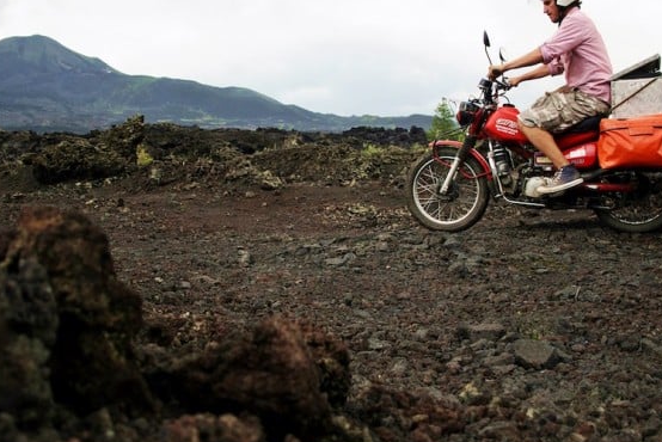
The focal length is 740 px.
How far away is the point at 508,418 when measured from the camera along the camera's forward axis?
3.01 meters

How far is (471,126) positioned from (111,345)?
5578 mm

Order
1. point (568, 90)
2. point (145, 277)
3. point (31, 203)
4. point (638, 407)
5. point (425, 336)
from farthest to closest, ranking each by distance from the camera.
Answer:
point (31, 203) > point (568, 90) > point (145, 277) > point (425, 336) > point (638, 407)

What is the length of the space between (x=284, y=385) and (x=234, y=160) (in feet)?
33.6

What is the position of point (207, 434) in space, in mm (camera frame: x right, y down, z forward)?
(-290, 501, 1742)

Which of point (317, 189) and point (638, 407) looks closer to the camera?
point (638, 407)

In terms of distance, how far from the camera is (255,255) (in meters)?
6.50

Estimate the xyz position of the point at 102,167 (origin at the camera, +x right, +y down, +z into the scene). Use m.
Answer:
(-3.74, -0.87, 12.09)

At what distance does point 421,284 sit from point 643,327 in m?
1.64

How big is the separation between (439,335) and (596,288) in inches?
55.1

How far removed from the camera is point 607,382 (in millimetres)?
3465

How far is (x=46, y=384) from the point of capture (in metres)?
1.75

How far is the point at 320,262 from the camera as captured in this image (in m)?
6.04

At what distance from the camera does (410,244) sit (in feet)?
21.4

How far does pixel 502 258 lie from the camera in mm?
5916

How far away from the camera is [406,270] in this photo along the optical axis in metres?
5.73

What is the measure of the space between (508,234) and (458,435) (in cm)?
428

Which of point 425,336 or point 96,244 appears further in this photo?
point 425,336

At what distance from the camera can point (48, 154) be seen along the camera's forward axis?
12.1 meters

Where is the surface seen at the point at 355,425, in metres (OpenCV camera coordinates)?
(0.08, 0.68, 2.46)

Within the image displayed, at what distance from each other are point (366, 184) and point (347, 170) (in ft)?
3.29

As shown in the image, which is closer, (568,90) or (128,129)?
(568,90)

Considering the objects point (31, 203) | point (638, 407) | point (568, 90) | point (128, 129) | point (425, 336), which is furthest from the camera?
point (128, 129)
